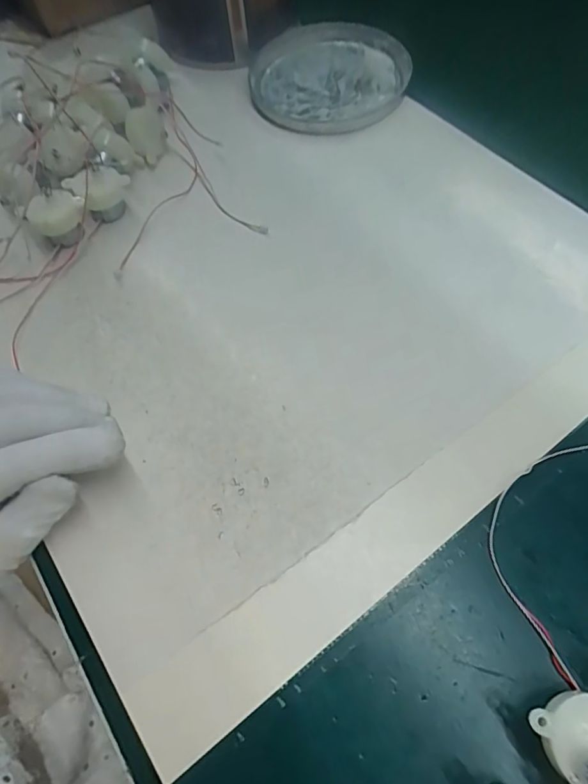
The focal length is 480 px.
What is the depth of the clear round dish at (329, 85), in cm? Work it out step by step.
Edge pixels: (248, 76), (411, 76)
Real size ≈ 14.0 cm
Apparent size = 411 − 248 = 163 px
Depth = focal length × real size ÷ apparent size = 480 × 14.0 ÷ 163 = 41.2 cm
